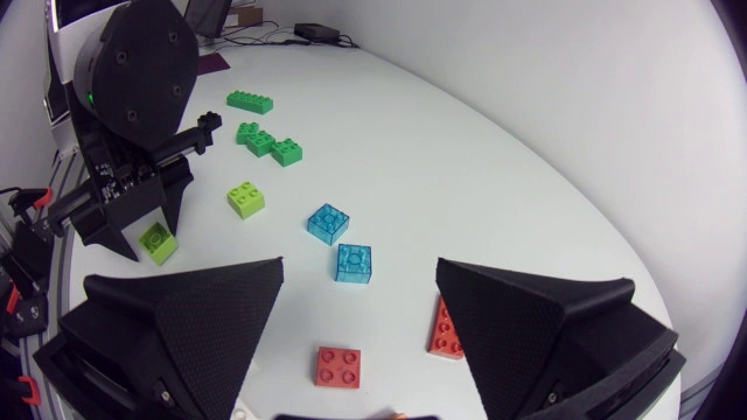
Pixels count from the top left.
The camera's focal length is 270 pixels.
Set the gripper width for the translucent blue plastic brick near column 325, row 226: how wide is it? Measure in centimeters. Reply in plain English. The span of the translucent blue plastic brick near column 325, row 226 from edge to edge is 3.3 centimeters.
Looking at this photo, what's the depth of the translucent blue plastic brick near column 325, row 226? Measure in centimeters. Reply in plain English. The estimated depth of the translucent blue plastic brick near column 325, row 226 from the camera is 26.1 centimeters.
